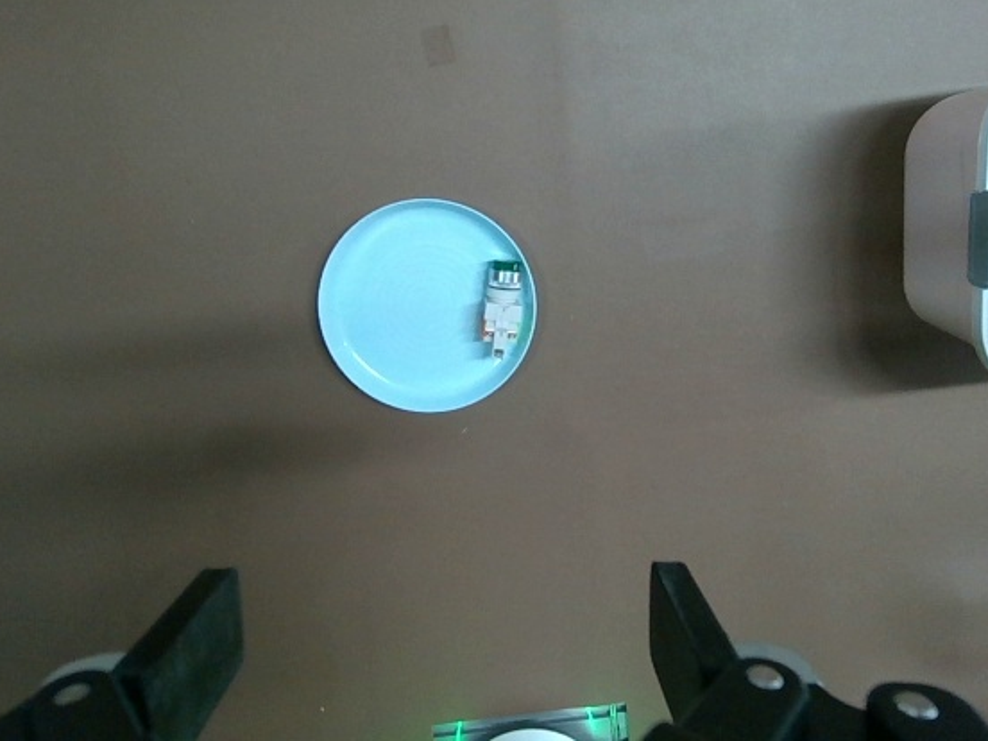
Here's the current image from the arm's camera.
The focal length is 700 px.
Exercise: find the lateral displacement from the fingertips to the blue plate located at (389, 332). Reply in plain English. Something like 3.1in to the left.
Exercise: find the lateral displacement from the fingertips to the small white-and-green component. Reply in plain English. Something like 0.7in to the right.
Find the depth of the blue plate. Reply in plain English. Approximately 23.7in.
